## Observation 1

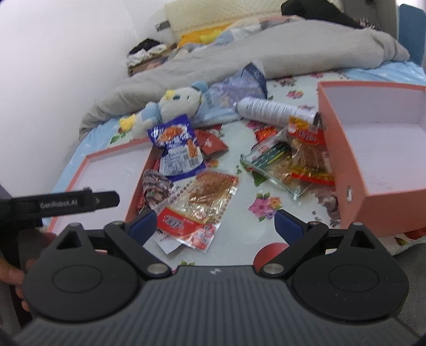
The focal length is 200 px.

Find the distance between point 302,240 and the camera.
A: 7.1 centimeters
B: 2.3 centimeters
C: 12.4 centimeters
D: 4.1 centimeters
A
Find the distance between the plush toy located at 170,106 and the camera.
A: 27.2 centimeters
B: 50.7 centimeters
B
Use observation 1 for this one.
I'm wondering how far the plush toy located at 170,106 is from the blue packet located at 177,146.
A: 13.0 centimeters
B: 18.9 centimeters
A
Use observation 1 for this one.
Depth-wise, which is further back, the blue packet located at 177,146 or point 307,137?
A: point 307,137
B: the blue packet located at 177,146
B
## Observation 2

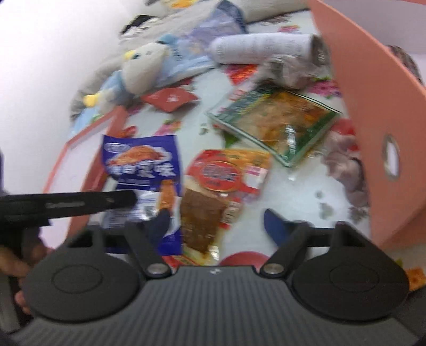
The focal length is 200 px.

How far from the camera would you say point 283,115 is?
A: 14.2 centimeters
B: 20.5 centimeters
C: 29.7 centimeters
B
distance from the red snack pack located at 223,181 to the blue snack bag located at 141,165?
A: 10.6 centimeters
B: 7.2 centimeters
A
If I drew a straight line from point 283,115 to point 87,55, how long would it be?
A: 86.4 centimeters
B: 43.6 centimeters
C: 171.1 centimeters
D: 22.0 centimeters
C
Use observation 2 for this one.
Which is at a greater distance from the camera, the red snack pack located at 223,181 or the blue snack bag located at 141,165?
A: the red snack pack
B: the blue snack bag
B
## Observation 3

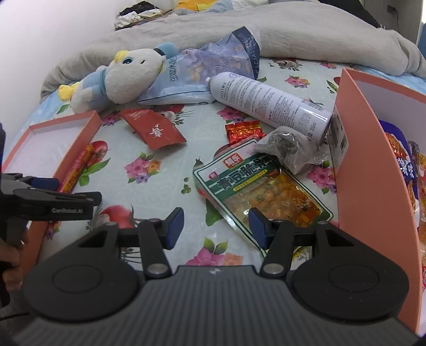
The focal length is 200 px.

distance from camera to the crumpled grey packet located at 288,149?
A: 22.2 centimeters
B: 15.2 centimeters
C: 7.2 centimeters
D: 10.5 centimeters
A
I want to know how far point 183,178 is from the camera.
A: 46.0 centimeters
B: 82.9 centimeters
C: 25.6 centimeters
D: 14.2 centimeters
C
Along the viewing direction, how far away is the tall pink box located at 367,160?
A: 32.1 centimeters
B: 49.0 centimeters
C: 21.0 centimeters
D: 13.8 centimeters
D
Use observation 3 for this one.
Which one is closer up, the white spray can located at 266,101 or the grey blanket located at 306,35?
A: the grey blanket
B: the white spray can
B
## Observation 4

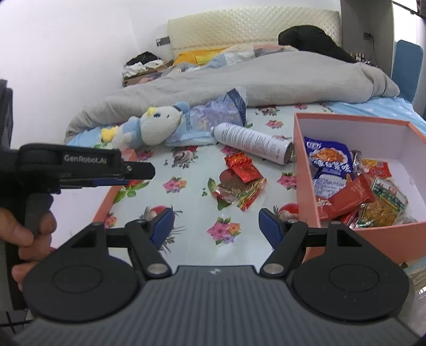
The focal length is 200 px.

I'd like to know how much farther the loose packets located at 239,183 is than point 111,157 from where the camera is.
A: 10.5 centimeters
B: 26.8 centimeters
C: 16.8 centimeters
B
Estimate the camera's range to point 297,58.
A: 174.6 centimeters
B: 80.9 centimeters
B
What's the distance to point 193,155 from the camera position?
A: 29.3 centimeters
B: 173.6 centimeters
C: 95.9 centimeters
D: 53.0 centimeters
D
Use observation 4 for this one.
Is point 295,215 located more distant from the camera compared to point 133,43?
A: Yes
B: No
B
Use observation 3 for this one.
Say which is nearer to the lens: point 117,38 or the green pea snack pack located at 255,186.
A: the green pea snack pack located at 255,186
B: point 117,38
A
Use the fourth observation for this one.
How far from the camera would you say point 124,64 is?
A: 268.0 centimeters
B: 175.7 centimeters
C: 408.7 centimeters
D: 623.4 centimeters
B
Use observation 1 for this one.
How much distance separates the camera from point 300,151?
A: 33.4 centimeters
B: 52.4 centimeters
A
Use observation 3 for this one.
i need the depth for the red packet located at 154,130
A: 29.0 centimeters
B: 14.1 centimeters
A
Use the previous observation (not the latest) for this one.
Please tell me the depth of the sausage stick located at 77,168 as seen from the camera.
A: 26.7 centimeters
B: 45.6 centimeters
A
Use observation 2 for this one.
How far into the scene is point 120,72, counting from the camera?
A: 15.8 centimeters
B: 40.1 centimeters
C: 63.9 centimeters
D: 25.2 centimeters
B
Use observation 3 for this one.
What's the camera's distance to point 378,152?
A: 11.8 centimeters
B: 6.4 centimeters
A
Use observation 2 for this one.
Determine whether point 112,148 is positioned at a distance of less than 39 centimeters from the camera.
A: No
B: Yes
B
